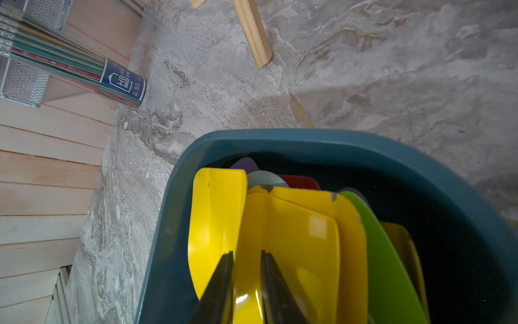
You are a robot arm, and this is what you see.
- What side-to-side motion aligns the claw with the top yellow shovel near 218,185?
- 1.9 cm left.
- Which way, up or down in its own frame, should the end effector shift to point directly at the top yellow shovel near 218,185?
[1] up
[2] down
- [1]
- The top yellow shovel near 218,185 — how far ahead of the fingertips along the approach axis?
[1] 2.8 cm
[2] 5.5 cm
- [1]
